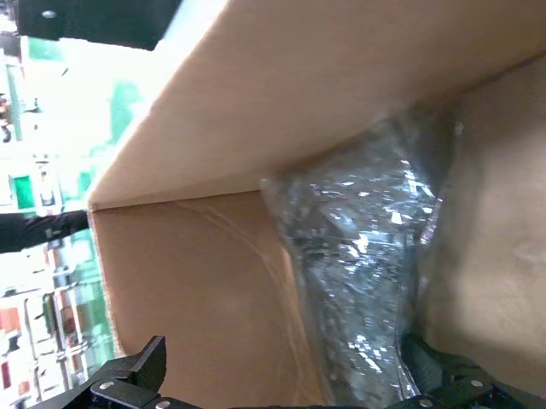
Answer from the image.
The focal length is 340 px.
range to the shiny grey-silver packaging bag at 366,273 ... 22.0 cm
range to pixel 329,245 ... 23.7 cm
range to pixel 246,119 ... 14.6 cm
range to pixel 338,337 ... 24.1 cm
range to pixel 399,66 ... 13.2 cm
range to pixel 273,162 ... 23.0 cm
